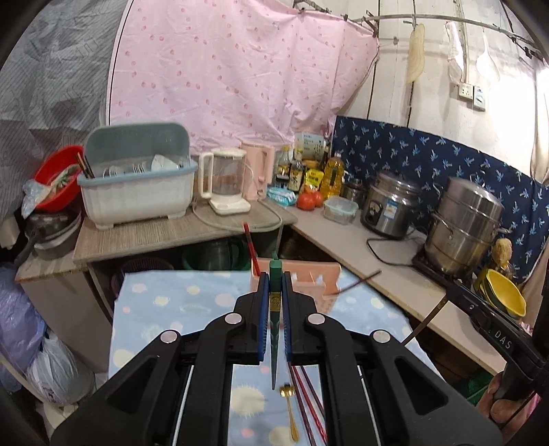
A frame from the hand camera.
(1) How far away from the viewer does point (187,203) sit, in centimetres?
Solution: about 66.6 centimetres
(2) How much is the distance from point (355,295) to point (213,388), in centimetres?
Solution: about 59.3 centimetres
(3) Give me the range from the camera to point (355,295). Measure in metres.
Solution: about 0.551 metres
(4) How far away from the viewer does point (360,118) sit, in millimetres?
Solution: about 1085 millimetres
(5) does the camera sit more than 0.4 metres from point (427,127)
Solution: yes
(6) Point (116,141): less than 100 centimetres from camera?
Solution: yes
